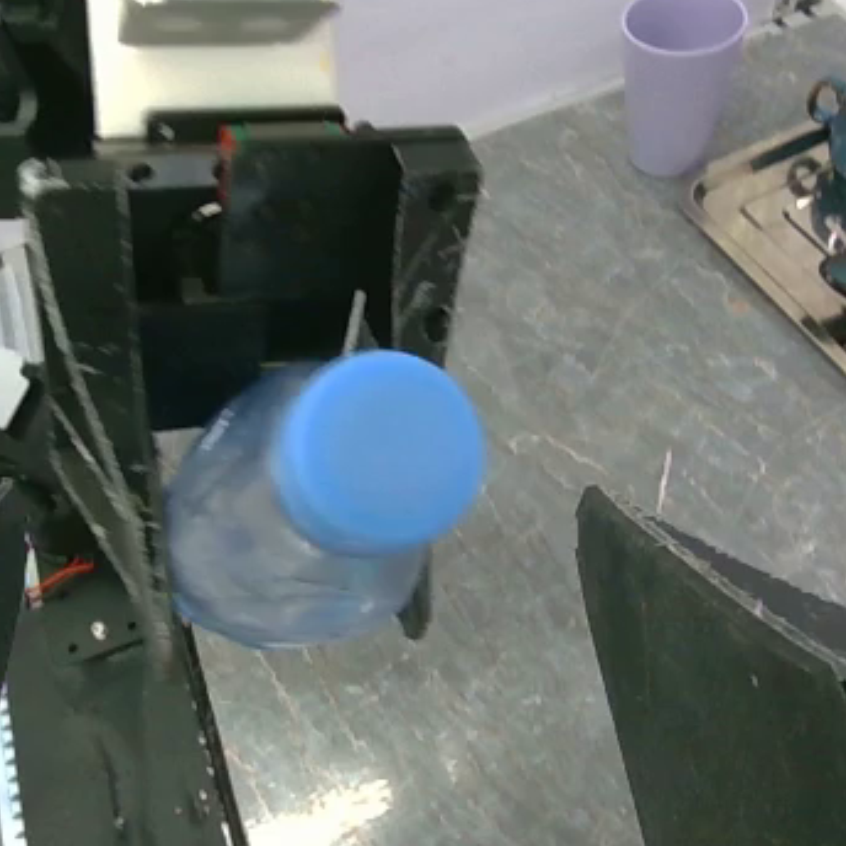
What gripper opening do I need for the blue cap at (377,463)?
3.3 cm
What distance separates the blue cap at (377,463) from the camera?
15.0 cm
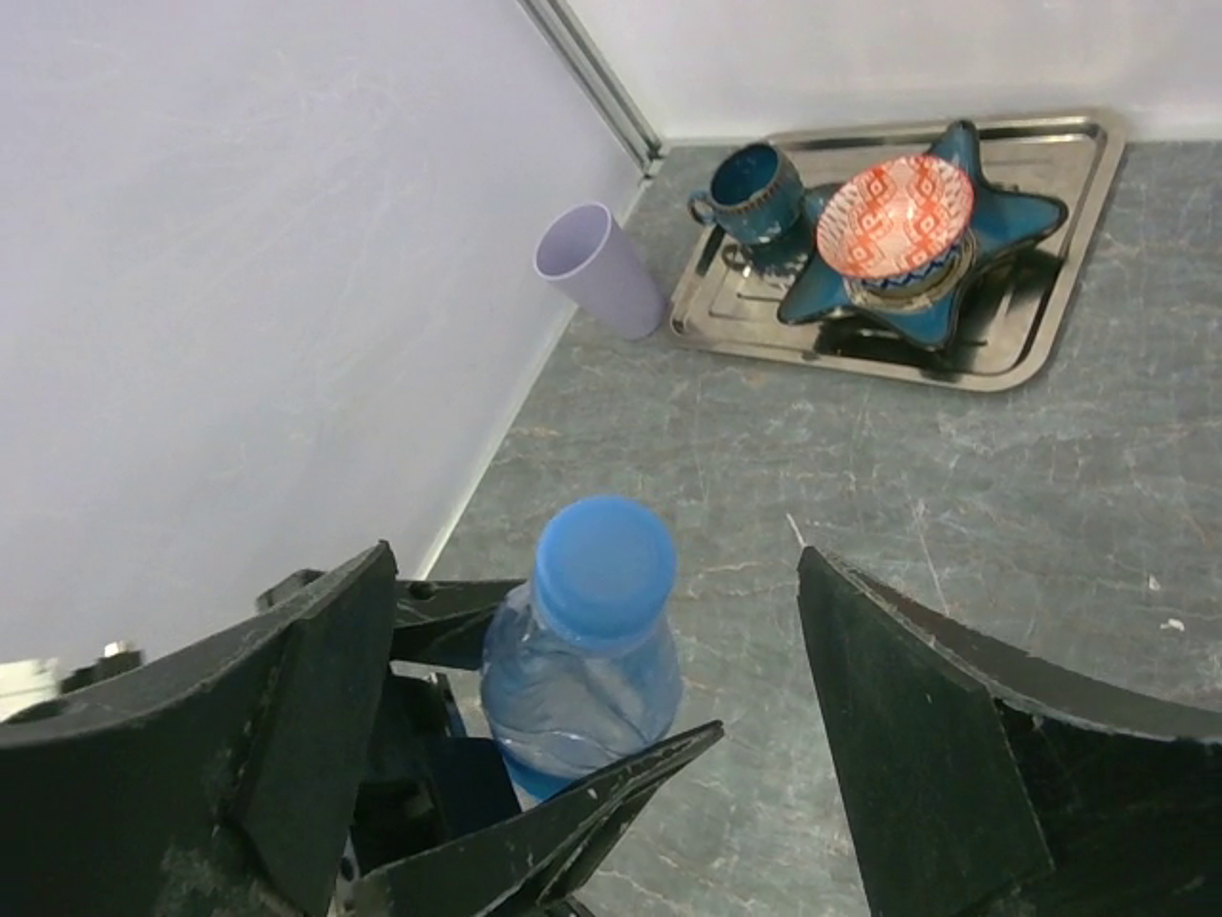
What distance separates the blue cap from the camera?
16.8 cm
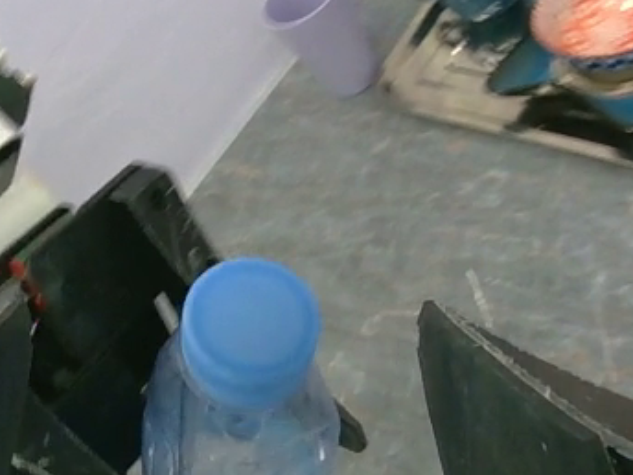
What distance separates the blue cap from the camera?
16.2 cm
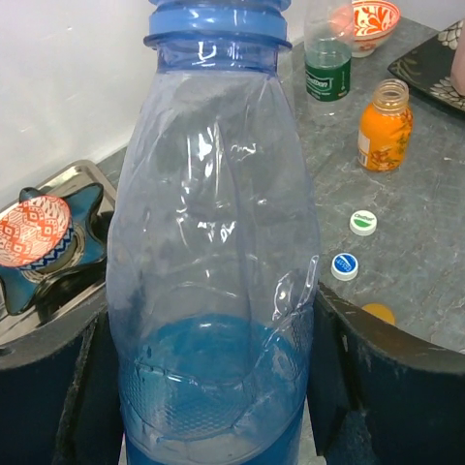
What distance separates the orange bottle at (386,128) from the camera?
46.5 cm
